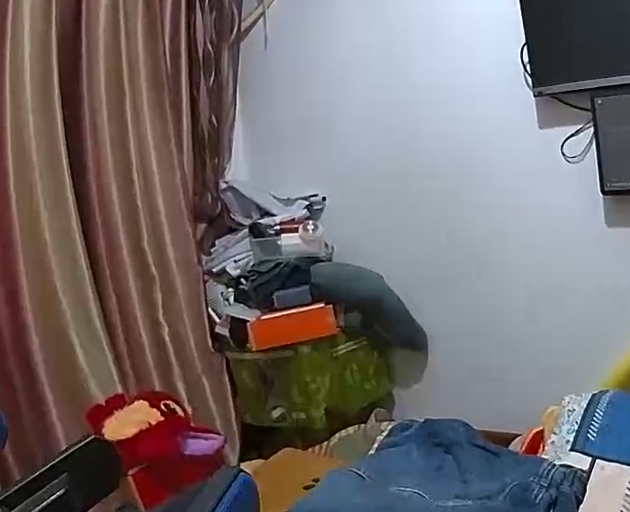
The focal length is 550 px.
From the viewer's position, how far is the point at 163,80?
208.4 centimetres

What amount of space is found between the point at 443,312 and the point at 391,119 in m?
0.709

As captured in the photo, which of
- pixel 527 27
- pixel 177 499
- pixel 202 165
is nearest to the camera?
pixel 177 499

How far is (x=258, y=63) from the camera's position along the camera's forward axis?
2.377 metres

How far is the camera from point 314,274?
181.0 centimetres

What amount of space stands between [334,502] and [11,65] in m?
1.840

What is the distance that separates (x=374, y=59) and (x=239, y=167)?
817 mm

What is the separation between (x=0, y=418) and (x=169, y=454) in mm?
1060

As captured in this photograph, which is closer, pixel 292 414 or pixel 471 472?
pixel 471 472

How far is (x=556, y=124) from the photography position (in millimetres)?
1515

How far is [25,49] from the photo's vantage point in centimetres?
166.4

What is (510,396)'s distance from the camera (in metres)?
1.729

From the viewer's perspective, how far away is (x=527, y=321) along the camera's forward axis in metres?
1.654

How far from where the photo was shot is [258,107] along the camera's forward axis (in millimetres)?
2405

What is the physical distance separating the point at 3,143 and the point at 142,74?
62.4 centimetres

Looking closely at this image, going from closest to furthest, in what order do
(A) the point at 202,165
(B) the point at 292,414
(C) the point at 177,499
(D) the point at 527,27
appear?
(C) the point at 177,499 < (D) the point at 527,27 < (B) the point at 292,414 < (A) the point at 202,165

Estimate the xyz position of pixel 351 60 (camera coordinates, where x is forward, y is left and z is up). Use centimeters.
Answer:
(202.0, -11.1, 74.3)

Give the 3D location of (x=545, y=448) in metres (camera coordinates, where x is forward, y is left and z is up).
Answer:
(0.748, -0.343, -0.291)

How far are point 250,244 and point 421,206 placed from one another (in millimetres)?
632

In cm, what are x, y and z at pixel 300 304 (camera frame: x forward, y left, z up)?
(172.3, 4.5, -14.8)

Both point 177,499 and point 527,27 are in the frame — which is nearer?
point 177,499

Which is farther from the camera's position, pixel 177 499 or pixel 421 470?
pixel 177 499

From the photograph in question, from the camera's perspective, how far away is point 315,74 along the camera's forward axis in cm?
215.0
